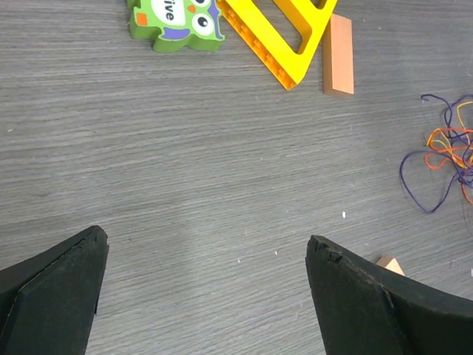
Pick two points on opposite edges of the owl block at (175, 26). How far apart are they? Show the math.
Actual size ~ 6.7 cm
Edge pixels: (130, 26), (219, 26)
Size in the image = 219 - 130 = 89 px
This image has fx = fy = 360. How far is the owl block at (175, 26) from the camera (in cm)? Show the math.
Depth = focal length * actual size / size in the image = 360 * 6.7 / 89 = 27.1 cm
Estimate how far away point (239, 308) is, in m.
0.274
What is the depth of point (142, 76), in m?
0.265
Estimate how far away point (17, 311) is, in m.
0.081
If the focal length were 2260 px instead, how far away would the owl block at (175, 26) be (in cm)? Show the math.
Depth = focal length * actual size / size in the image = 2260 * 6.7 / 89 = 170.1 cm
